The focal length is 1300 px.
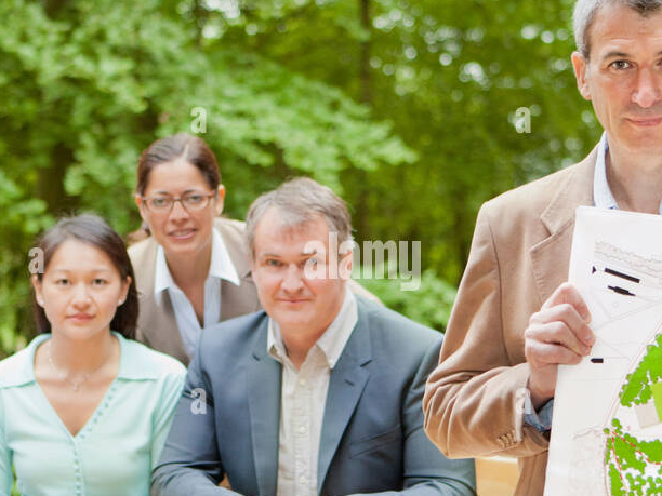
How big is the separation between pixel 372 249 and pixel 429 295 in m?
1.32

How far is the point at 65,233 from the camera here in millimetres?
4193

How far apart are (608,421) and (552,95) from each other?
7.04 metres

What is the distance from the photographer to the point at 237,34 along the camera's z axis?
8.98 meters

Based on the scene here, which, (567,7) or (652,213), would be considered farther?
(567,7)

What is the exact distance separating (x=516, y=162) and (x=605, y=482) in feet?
24.4

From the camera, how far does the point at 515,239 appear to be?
108 inches

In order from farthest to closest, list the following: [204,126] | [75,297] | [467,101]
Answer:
[467,101]
[204,126]
[75,297]

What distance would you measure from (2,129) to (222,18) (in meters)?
1.66

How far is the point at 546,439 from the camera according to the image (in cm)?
257

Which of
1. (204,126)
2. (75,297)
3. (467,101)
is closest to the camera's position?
(75,297)

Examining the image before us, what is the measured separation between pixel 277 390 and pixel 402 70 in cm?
632

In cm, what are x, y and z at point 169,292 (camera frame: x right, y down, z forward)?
(-61, 17, 490)

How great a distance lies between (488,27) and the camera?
364 inches

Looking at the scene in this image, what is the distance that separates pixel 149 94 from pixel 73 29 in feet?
2.19

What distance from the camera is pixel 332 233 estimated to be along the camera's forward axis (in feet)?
12.5

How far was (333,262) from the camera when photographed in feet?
12.5

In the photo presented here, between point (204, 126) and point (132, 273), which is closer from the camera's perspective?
point (132, 273)

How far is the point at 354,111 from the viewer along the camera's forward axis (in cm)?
789

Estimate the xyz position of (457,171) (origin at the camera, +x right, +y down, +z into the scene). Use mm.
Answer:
(936, -568, 9685)

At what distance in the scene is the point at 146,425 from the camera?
407 cm

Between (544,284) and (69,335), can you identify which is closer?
(544,284)

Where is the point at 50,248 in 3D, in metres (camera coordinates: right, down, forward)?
(-0.90, 0.00, 4.20)
